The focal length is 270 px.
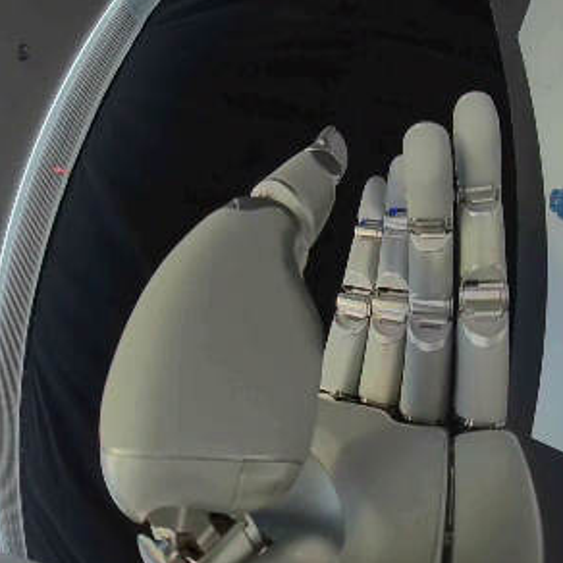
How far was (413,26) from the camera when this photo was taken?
23.99 inches

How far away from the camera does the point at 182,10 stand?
100.1 centimetres

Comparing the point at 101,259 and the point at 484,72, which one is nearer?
the point at 484,72

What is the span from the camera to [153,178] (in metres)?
0.79

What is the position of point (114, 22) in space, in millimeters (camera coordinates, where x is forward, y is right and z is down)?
(990, -968, -1103)

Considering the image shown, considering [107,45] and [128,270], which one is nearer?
[128,270]

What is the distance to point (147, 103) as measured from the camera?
0.90m

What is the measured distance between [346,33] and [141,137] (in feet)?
2.61

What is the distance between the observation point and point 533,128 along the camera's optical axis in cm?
19.0

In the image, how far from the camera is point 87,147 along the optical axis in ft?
3.25

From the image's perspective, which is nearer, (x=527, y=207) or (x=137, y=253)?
(x=527, y=207)

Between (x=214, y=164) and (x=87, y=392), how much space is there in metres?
0.76

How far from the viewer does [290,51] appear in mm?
716

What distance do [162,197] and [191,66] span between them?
469mm

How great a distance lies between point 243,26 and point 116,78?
0.76m

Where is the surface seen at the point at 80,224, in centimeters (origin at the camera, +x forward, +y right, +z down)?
(89.2, -83.7, -16.4)

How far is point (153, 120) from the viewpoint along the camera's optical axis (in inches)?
33.63
